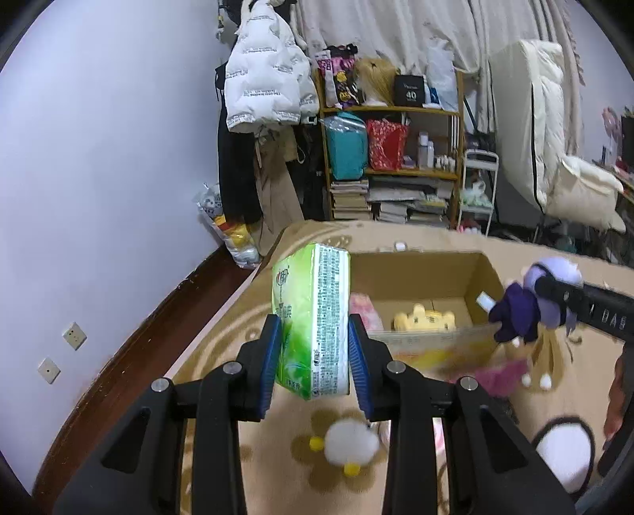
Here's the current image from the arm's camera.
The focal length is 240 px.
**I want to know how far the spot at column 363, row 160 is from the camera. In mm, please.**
It's 1112 millimeters away.

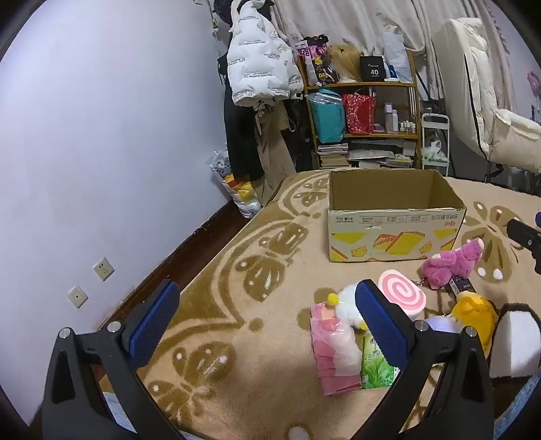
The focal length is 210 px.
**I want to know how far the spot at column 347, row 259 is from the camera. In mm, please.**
It's 343 millimeters away.

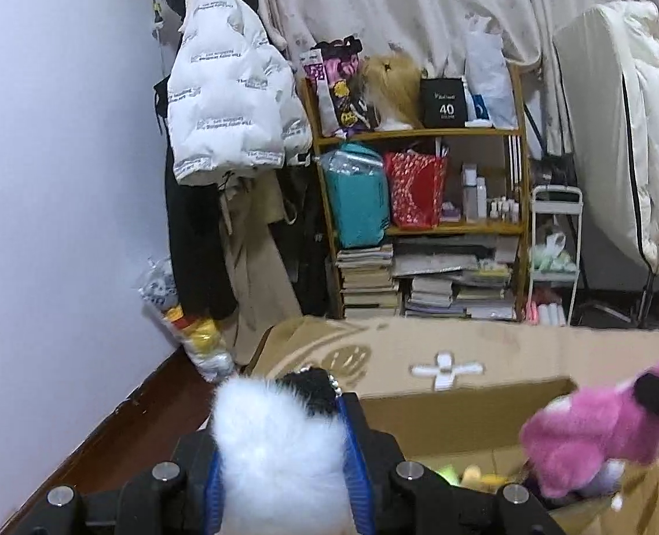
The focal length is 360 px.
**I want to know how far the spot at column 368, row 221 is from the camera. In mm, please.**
It's 1154 millimeters away.

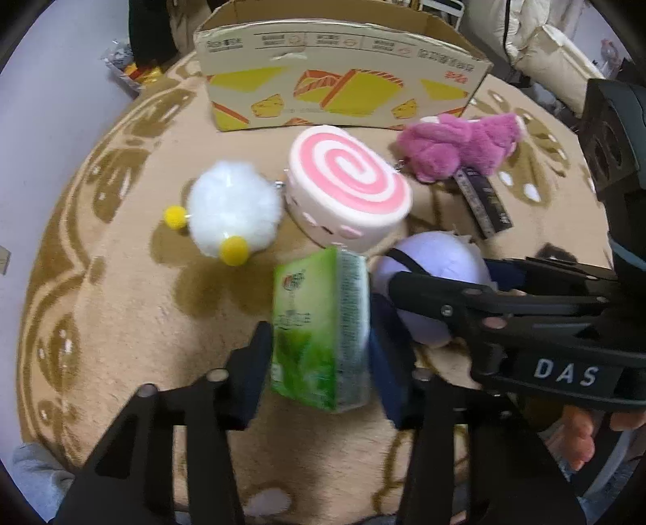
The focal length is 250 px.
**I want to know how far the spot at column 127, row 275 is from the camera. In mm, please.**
It's 147 millimeters away.

